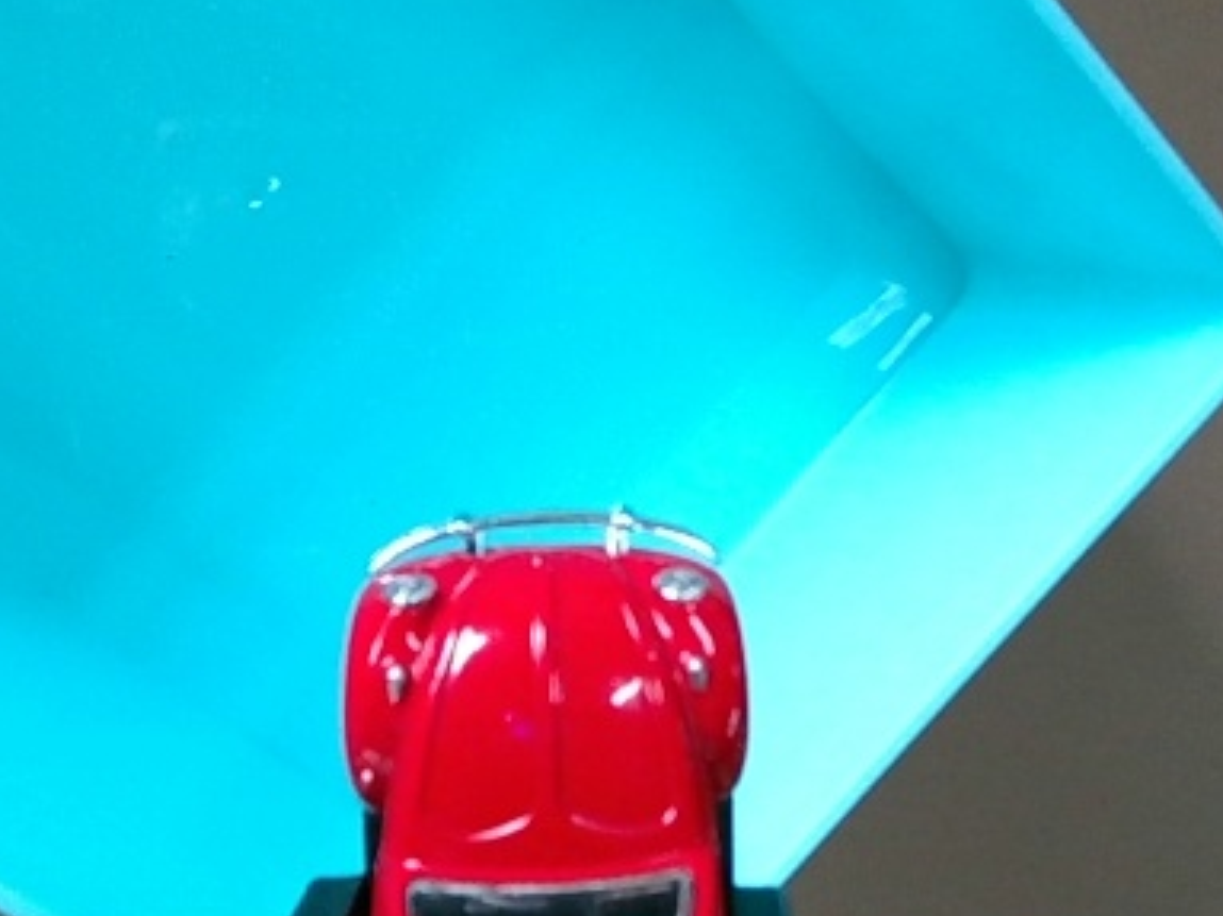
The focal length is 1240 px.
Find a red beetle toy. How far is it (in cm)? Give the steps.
Location: (550, 853)
Endpoints: (368, 903), (729, 903)
Size in the image = 729 - 368 = 361 px
Actual size ~ 3.9 cm
Distance = focal length * actual size / size in the image = 1240 * 3.9 / 361 = 13.4 cm
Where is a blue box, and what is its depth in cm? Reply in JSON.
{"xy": [244, 209], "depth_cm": 28.6}
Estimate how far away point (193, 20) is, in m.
0.273
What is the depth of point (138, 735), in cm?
28.1
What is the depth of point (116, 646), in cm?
30.1
